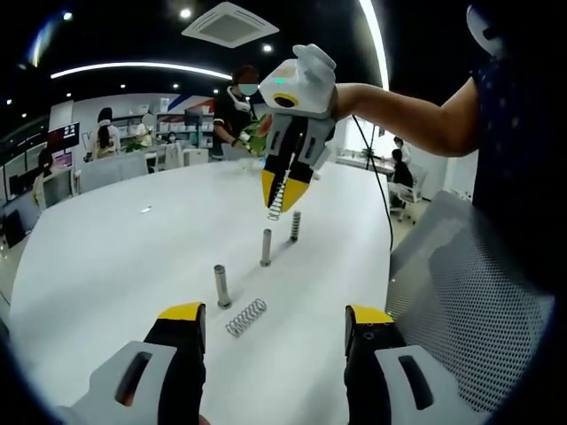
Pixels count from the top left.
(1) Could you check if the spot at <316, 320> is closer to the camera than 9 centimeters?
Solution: No
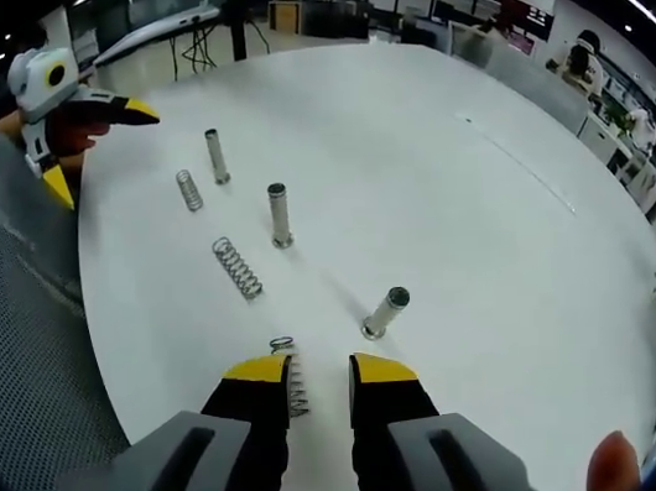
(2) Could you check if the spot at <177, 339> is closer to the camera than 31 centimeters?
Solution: Yes
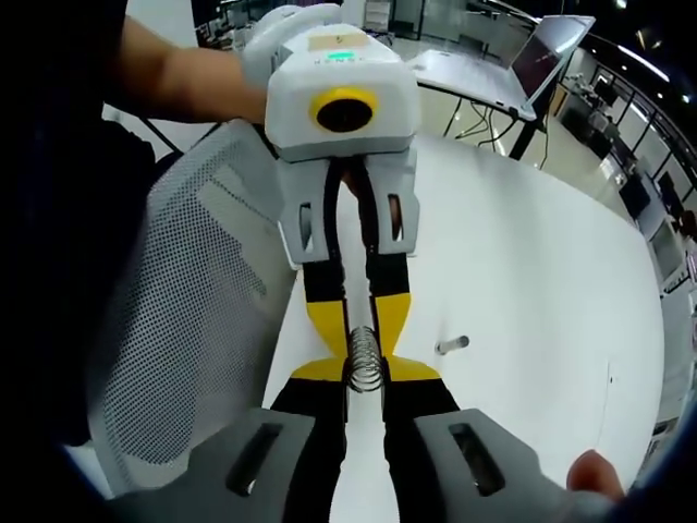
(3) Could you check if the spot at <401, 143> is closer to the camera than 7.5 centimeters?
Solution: No
